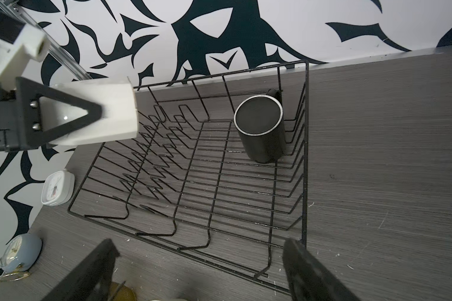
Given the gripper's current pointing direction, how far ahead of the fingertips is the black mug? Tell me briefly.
Around 0.228 meters forward.
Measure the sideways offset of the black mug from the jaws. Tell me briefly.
I'd say 0.102 meters to the right.
